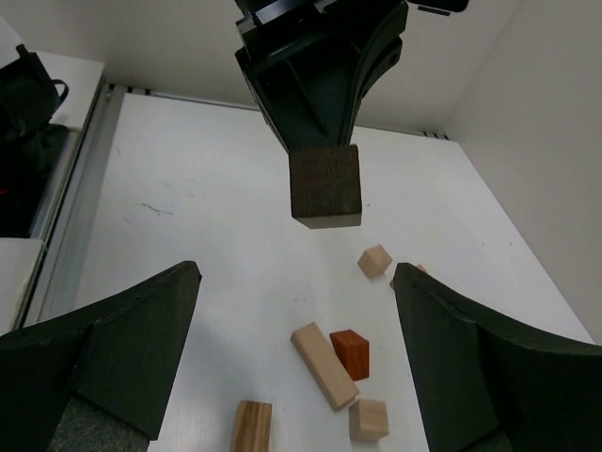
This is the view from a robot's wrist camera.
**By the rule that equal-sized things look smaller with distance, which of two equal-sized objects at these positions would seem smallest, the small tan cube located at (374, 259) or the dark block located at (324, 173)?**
the small tan cube

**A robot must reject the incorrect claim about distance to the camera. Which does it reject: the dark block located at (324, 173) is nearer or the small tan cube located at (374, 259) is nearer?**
the small tan cube is nearer

